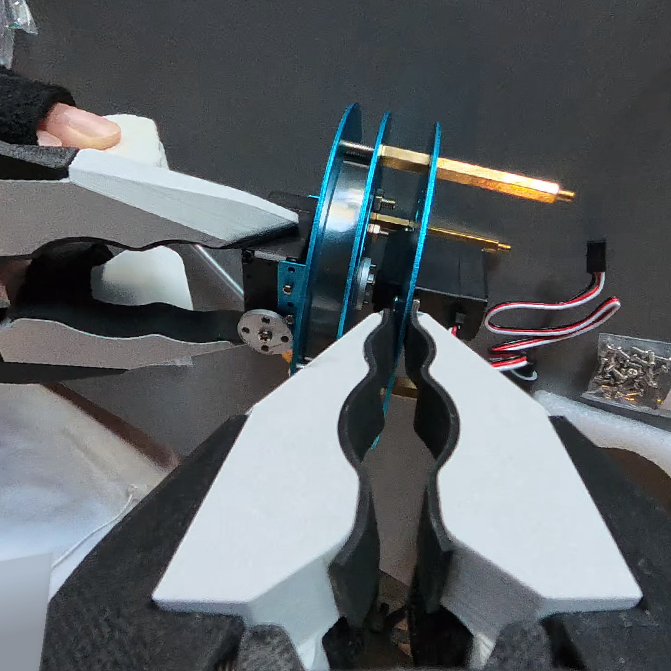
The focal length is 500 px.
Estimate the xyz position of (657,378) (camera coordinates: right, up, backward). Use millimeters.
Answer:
(159, -21, -226)

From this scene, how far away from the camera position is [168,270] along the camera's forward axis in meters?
0.221

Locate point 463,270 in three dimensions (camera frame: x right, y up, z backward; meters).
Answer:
(0.046, 0.022, -0.171)

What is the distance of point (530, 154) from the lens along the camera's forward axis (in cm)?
20.8

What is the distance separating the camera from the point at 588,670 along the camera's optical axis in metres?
0.051

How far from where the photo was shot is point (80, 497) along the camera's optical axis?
14.01 inches

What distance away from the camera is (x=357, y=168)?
0.518 feet

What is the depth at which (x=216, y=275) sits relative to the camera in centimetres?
29.0

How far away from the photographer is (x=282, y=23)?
221 mm

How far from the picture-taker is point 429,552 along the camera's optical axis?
0.242 ft

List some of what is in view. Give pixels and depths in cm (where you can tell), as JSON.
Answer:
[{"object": "red-white-black servo cable", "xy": [557, 305]}, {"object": "blue disc", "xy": [368, 214], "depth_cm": 15.4}]
